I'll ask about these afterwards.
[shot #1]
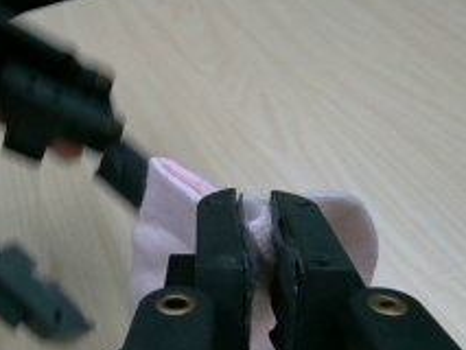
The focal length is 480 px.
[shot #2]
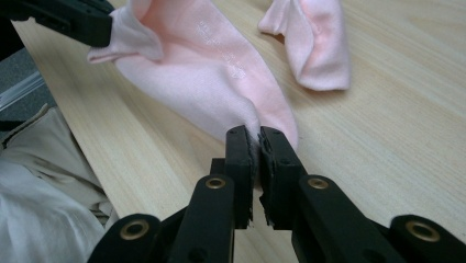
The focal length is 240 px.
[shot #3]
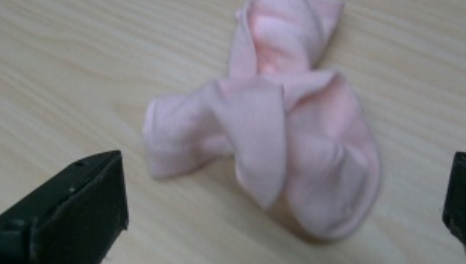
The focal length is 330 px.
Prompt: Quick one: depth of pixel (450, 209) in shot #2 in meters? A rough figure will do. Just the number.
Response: 0.12

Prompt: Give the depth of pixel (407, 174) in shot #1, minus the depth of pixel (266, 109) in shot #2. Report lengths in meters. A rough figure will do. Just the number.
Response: 0.20

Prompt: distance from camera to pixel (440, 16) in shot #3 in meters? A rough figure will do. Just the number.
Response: 0.20

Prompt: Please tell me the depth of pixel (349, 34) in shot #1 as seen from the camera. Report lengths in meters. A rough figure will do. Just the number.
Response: 0.44

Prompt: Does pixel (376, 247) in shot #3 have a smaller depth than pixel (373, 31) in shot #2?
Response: Yes

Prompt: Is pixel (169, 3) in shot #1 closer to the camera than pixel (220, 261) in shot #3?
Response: No

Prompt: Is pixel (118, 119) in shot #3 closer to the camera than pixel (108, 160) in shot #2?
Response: No

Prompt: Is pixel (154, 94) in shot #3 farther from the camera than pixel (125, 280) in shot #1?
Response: No

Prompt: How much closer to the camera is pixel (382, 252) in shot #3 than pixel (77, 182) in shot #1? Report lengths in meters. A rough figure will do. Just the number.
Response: 0.18

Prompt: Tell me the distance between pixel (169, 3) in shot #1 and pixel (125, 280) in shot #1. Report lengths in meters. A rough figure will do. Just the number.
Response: 0.31

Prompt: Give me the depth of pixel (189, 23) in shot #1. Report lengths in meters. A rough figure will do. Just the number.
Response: 0.46

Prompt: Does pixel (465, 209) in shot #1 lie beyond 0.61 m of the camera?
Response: No

